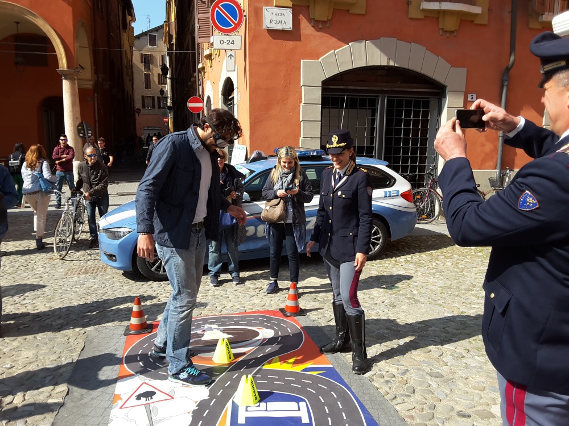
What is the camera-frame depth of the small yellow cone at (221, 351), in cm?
388.1
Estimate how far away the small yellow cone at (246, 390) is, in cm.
321.5
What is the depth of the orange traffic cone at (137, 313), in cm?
449.6
